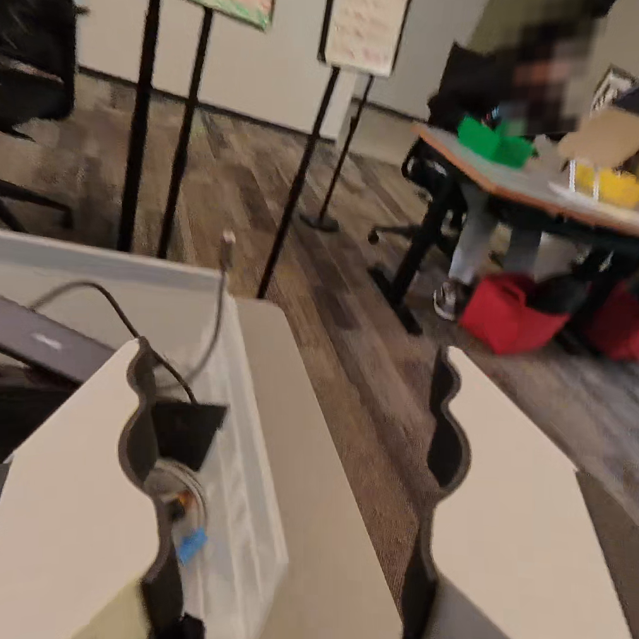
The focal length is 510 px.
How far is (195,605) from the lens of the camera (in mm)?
292

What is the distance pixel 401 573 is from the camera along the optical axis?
4.030ft

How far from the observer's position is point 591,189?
2.375 meters

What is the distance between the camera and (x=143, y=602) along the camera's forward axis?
0.063 meters

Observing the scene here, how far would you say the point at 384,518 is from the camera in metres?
1.365

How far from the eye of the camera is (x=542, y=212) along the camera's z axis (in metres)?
2.205

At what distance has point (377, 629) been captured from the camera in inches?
12.54

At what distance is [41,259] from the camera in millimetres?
394

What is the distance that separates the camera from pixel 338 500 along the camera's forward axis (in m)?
0.405
